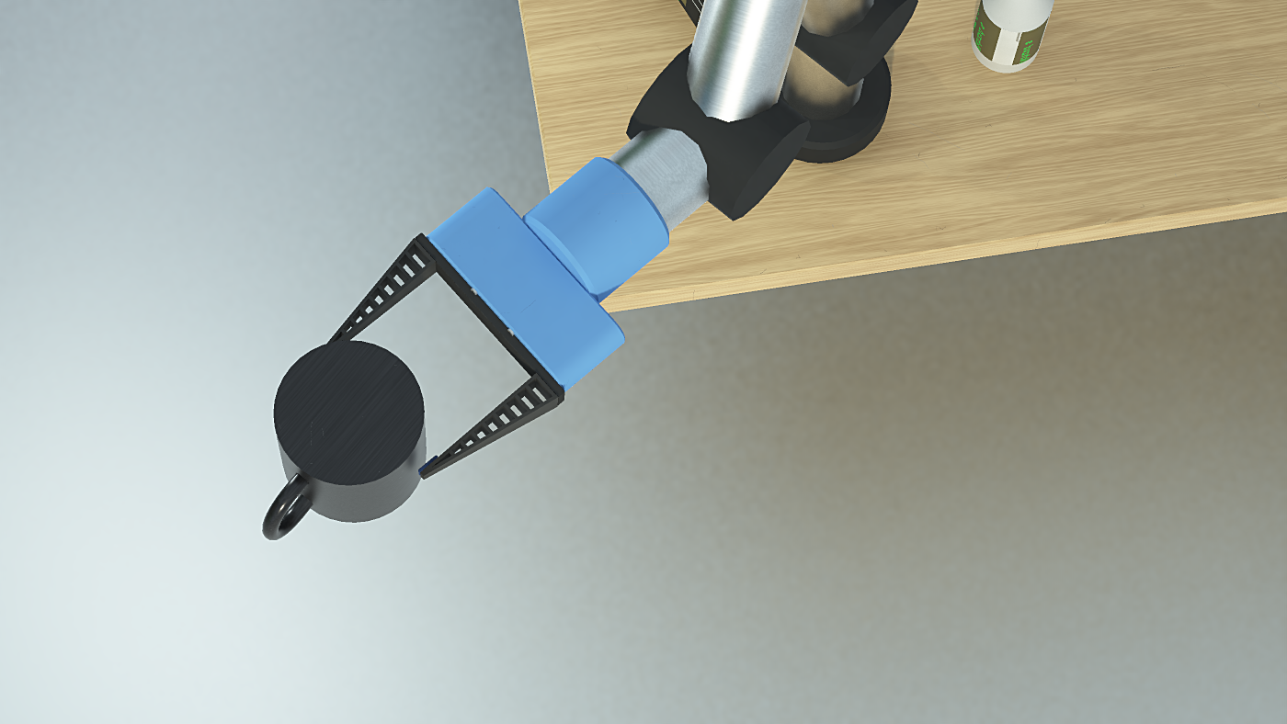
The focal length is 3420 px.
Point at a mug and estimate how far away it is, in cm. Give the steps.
Location: (347, 435)
Endpoints: (277, 436), (425, 451)
Apparent size = √((425 − 277)² + (451 − 436)²) = 149 px
True size ≈ 8.9 cm
Depth = focal length × true size / apparent size = 3420 × 8.9 / 149 = 204.3 cm
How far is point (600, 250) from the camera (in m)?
2.071
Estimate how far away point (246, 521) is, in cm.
314.6
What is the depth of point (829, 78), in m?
2.404
